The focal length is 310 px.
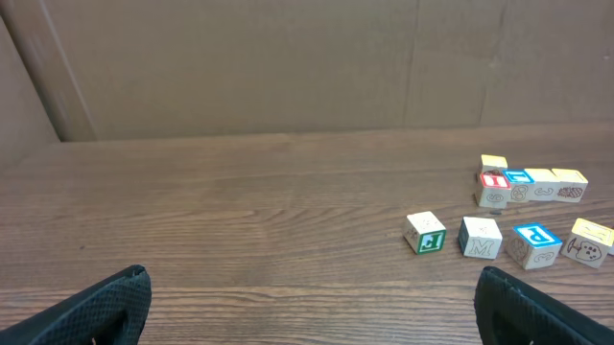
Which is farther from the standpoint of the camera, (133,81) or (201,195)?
(133,81)

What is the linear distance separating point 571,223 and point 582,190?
56 millimetres

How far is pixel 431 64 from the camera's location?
54.8 cm

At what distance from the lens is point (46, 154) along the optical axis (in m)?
0.596

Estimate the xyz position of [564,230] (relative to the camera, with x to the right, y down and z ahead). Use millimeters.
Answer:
(283, 63, 340)

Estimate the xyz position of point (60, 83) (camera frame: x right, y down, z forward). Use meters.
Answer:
(-0.482, -0.175, 0.600)

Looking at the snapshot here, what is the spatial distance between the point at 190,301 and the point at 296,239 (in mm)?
125

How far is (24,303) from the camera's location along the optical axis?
0.972ft

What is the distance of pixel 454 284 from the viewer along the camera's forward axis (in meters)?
0.288

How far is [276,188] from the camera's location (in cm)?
44.6

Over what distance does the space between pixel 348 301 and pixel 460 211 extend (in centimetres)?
19.2

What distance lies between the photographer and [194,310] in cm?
28.0

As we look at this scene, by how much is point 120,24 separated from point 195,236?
0.424m

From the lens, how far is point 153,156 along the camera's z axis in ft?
1.839

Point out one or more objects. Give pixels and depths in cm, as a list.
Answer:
- green-lettered block (426, 232): 30.8 cm

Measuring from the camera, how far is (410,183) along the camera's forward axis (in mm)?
437

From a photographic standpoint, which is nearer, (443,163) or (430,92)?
(443,163)

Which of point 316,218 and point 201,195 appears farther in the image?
point 201,195
